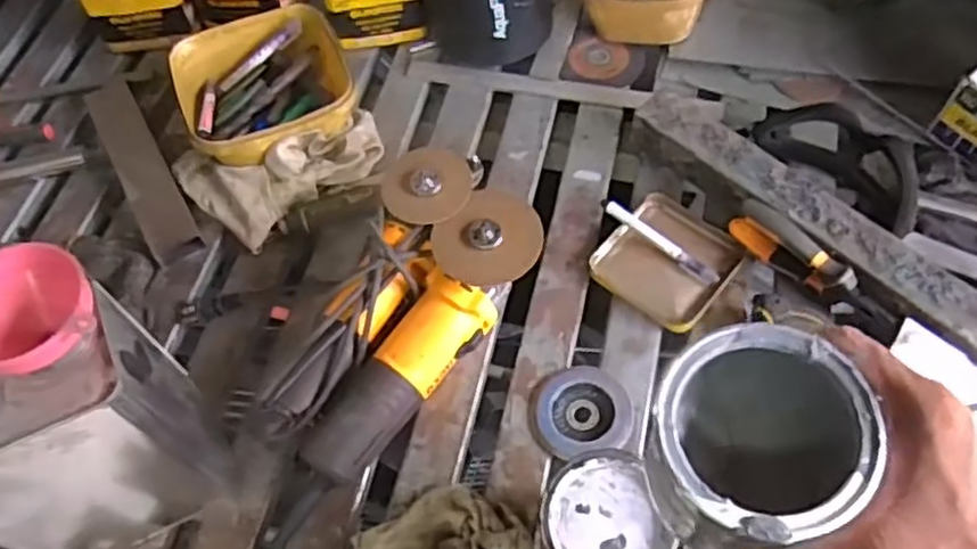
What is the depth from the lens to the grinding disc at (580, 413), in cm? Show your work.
Edges: (527, 413), (634, 413)
Actual size across the line of sight ≈ 9.5 cm
Size in the image = 634 - 527 = 107 px
Focal length ≈ 790 px
Distance = focal length · actual size / size in the image = 790 · 9.5 / 107 = 70.1 cm
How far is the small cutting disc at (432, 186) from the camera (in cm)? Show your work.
Edges: (380, 186), (474, 186)
Actual size across the line of sight ≈ 8.6 cm
Size in the image = 474 - 380 = 94 px
Distance = focal length · actual size / size in the image = 790 · 8.6 / 94 = 72.3 cm
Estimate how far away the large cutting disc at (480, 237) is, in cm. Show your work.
Edges: (429, 238), (544, 238)
Actual size across the line of sight ≈ 10.1 cm
Size in the image = 544 - 429 = 115 px
Distance = focal length · actual size / size in the image = 790 · 10.1 / 115 = 69.4 cm
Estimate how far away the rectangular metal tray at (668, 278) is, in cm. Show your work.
Edges: (615, 229), (717, 296)
Actual size across the line of sight ≈ 12.0 cm
Size in the image = √((717 - 615)² + (296 - 229)²) = 122 px
Distance = focal length · actual size / size in the image = 790 · 12.0 / 122 = 77.7 cm
